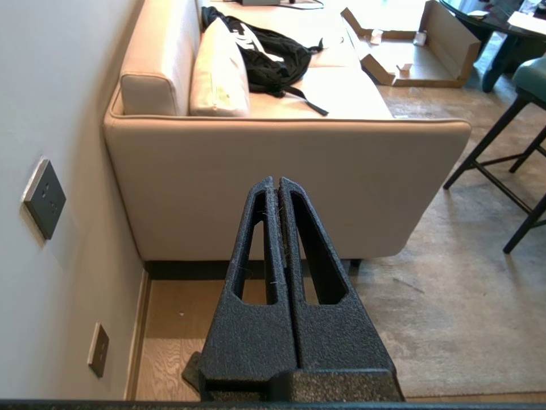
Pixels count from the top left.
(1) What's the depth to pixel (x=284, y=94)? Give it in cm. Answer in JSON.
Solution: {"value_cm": 136.5}
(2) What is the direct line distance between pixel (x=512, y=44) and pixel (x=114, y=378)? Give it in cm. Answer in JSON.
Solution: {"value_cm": 266.3}
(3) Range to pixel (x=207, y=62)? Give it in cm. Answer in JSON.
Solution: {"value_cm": 102.6}
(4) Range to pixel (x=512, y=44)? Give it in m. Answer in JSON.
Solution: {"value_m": 2.300}
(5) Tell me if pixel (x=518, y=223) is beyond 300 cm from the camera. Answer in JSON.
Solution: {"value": false}
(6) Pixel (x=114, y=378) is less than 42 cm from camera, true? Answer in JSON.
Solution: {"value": false}
